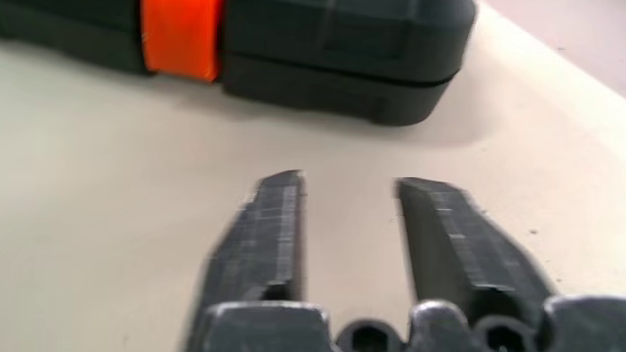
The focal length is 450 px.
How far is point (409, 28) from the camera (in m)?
0.170
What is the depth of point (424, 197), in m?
0.090
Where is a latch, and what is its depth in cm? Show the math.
Position in the image: (177, 25)
Opposite edges: (141, 24), (217, 29)
Apparent size = √((217 - 141)² + (29 - 24)²) = 76 px
Real size ≈ 3.1 cm
Depth = focal length · real size / apparent size = 450 · 3.1 / 76 = 18.4 cm
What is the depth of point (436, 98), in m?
0.203
